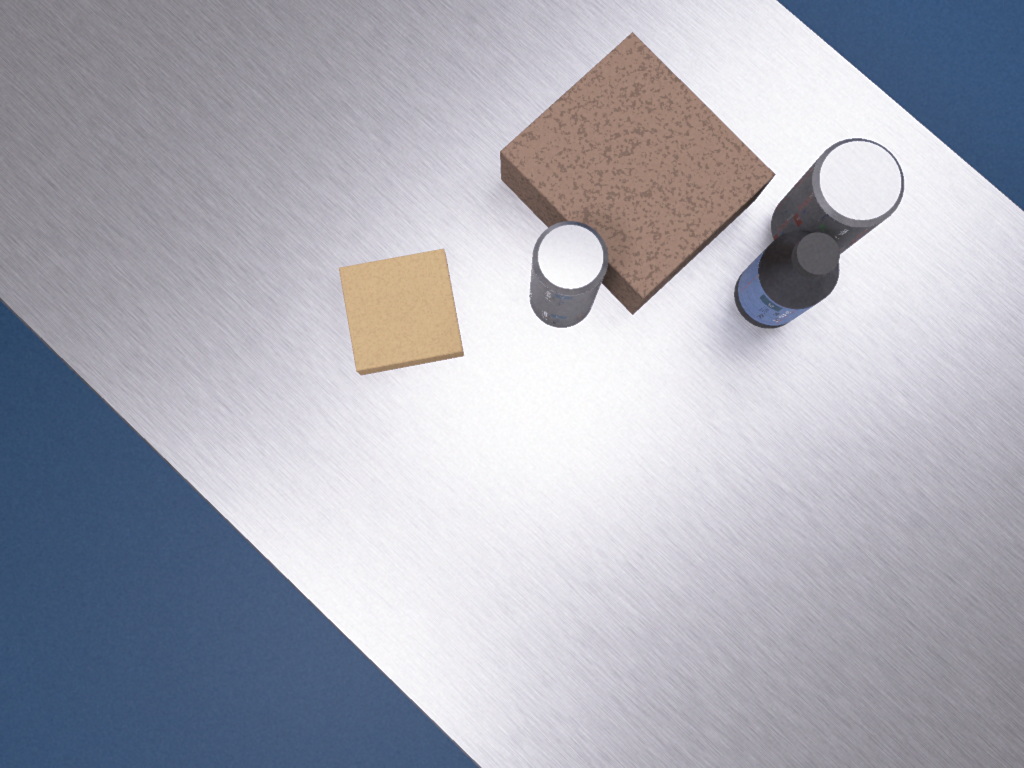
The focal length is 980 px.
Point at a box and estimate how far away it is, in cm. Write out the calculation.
Pixel: (635, 169)
Edge pixels: (560, 97), (705, 246)
Span in the image = sqrt((705 - 560)^2 + (246 - 97)^2) = 208 px
Actual span: about 16.2 cm
Depth = focal length * actual span / span in the image = 980 * 16.2 / 208 = 76.3 cm
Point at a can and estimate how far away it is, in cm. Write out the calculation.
Pixel: (566, 273)
Edge pixels: (531, 271), (603, 277)
Span in the image = sqrt((603 - 531)^2 + (277 - 271)^2) = 72 px
Actual span: about 5.0 cm
Depth = focal length * actual span / span in the image = 980 * 5.0 / 72 = 68.1 cm
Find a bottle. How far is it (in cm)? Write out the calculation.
Pixel: (788, 278)
Edge pixels: (762, 252), (814, 304)
Span in the image = sqrt((814 - 762)^2 + (304 - 252)^2) = 74 px
Actual span: about 5.4 cm
Depth = focal length * actual span / span in the image = 980 * 5.4 / 74 = 71.5 cm
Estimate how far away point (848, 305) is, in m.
0.811
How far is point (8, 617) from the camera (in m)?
1.611
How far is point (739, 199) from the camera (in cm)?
75.3
